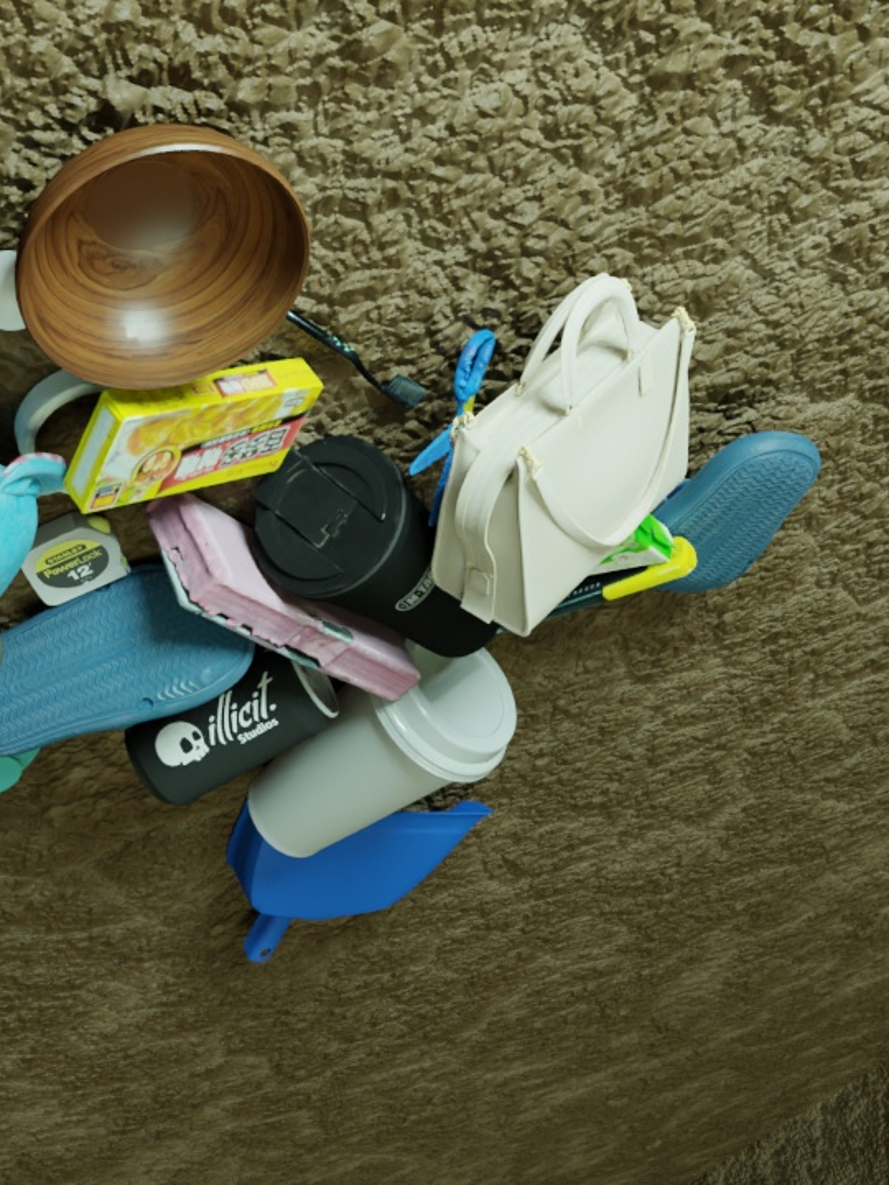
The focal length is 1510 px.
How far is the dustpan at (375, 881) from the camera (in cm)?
141.1
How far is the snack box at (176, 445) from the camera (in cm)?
87.5
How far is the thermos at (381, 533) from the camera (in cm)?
101.7
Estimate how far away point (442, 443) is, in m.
0.941
